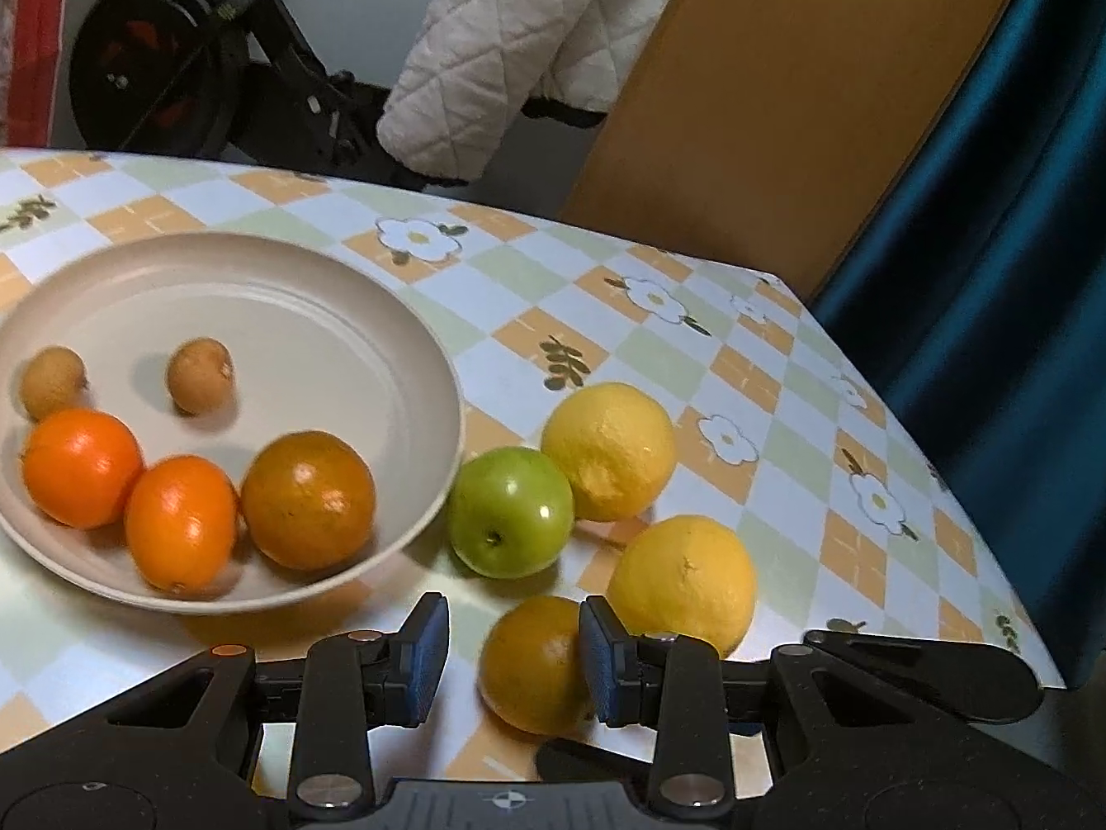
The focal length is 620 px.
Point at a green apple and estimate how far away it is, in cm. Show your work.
Position in the image: (508, 509)
Opposite edges: (511, 447), (511, 578)
Size in pixels = 578 - 447 = 131 px
Actual size ~ 4.5 cm
Distance from the camera = focal length * actual size / size in pixels = 620 * 4.5 / 131 = 21.3 cm
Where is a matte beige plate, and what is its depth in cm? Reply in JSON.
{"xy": [325, 349], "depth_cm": 26.5}
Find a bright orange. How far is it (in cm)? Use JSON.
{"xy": [82, 461], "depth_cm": 15.3}
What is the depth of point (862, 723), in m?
0.07
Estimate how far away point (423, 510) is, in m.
0.20
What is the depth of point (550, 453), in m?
0.24
